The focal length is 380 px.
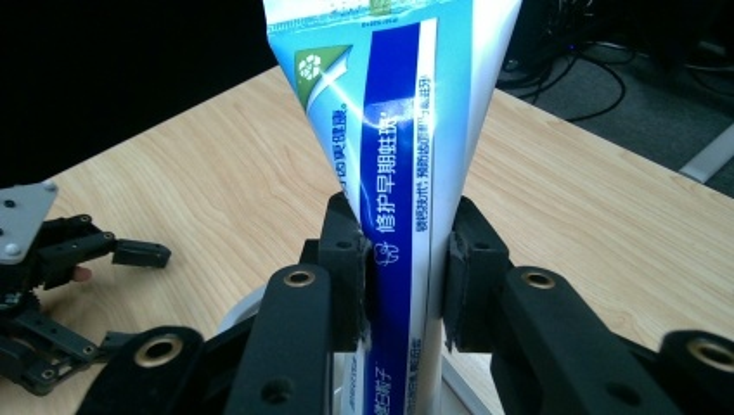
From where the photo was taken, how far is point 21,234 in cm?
19.9

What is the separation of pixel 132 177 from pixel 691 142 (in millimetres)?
1514

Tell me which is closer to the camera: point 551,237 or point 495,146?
point 551,237

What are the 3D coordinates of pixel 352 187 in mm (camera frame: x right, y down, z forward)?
(-3, -4, 84)

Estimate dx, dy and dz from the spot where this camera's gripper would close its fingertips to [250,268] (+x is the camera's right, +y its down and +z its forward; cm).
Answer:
(-10.6, 4.5, 20.1)

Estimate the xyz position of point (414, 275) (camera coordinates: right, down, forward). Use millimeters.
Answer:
(11, 15, 83)

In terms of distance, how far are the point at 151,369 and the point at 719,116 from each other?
1.726 meters

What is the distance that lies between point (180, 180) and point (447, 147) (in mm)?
368

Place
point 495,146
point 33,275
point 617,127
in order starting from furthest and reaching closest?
point 617,127, point 495,146, point 33,275

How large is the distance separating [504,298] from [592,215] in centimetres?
29.3

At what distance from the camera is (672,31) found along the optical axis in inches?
48.30

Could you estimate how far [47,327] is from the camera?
227 millimetres

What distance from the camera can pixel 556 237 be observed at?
30.3 cm

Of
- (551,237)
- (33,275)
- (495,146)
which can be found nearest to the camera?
(33,275)

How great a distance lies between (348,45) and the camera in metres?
0.079

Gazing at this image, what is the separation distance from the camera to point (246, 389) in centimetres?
4.8

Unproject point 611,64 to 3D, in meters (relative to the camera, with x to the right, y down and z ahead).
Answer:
(0.966, -0.561, 1.469)

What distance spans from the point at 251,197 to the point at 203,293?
9.9 centimetres

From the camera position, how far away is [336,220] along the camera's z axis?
8.8cm

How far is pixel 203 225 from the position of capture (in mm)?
345

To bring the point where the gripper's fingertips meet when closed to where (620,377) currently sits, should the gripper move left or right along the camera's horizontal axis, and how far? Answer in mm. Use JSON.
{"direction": "right", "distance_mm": 25}

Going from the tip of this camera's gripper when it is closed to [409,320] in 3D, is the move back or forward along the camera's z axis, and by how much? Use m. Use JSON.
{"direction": "back", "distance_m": 0.027}

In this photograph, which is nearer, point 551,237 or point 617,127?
point 551,237

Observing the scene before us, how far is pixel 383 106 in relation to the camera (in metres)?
0.078

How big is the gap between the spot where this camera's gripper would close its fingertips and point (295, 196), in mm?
256

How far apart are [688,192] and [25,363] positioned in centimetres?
49.0

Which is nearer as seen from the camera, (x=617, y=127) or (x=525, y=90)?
(x=617, y=127)
